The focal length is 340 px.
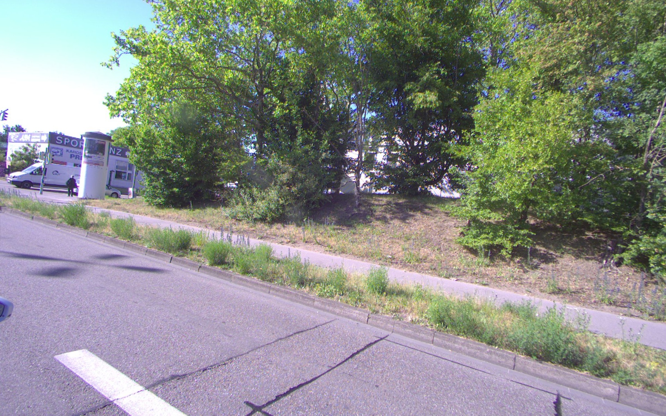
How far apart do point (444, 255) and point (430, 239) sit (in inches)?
44.7

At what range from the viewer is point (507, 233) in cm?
965

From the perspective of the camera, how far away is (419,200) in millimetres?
14696

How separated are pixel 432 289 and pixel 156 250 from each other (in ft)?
21.4

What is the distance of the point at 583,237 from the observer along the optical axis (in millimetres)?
10205

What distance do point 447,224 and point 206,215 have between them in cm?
1018

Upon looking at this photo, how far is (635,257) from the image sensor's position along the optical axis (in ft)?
26.1

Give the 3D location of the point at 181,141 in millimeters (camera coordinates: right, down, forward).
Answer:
(-7260, -3461, 16297)

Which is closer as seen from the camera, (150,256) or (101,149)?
(150,256)

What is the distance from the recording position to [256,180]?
48.5ft

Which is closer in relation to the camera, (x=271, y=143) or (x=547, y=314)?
(x=547, y=314)

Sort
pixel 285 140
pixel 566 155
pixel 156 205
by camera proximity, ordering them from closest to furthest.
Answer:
pixel 566 155 → pixel 285 140 → pixel 156 205

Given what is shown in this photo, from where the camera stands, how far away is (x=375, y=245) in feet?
34.3

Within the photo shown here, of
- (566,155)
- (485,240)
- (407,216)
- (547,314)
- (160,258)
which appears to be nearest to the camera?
(547,314)

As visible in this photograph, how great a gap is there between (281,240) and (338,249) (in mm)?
2284

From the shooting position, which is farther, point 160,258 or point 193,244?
point 193,244

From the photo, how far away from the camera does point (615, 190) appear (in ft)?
29.2

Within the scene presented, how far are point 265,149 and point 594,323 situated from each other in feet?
48.5

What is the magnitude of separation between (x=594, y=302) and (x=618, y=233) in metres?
4.16

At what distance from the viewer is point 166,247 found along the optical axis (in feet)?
26.5

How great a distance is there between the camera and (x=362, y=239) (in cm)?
1172

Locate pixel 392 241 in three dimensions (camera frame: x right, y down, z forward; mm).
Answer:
(1921, 775, 11381)

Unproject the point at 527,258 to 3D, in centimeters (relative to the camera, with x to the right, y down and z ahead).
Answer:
(541, 110, 960)
